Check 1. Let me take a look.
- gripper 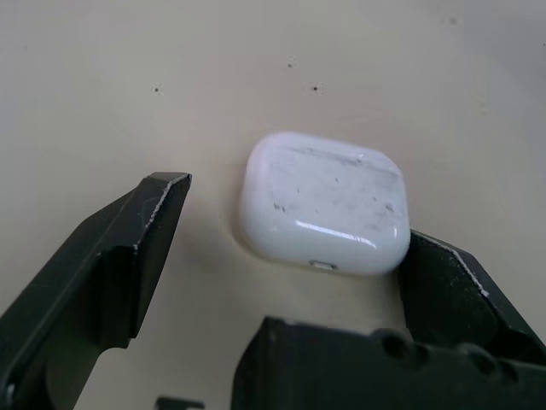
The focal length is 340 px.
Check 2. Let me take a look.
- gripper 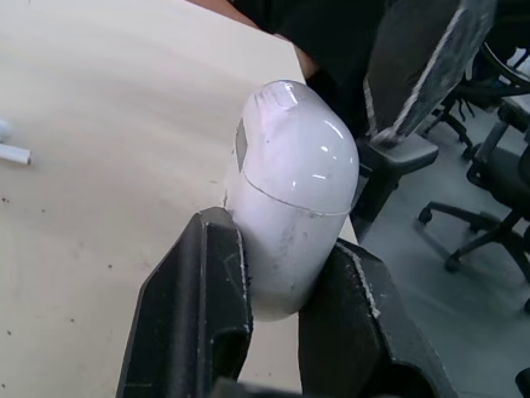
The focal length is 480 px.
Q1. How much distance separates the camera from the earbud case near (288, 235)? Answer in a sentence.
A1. Relative to the camera, the earbud case near (288, 235) sits at a depth of 7.5 centimeters.

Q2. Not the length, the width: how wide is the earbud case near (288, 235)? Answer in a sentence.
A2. A gripper closing on the earbud case near (288, 235) needs an opening of about 2.2 centimeters.

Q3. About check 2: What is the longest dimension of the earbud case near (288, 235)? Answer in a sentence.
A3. Physically, the earbud case near (288, 235) is about 4.2 centimeters in length.

